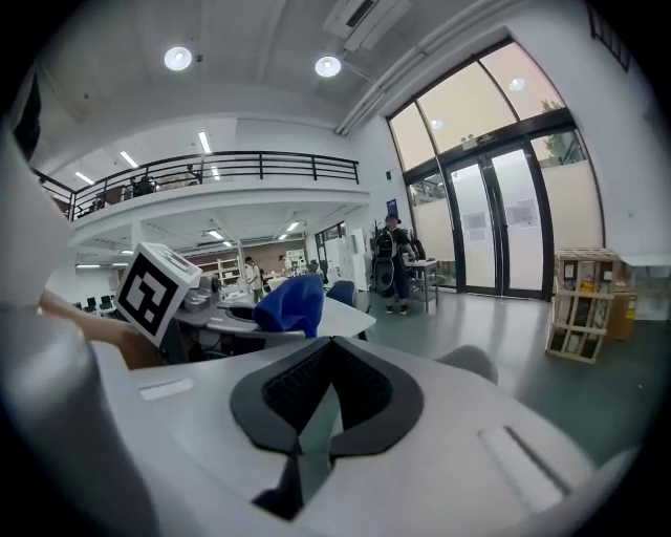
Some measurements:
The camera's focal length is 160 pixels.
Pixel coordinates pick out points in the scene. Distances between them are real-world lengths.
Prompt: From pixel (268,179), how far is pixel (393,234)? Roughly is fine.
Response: 2.6 m

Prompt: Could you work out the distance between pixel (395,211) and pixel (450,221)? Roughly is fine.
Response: 1.2 m

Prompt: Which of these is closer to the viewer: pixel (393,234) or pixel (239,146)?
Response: pixel (393,234)

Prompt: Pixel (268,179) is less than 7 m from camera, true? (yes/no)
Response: yes

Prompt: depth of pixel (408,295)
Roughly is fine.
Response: 2.4 m

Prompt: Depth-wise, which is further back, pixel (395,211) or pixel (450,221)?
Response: pixel (395,211)

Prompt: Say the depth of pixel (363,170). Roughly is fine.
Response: 4.1 m

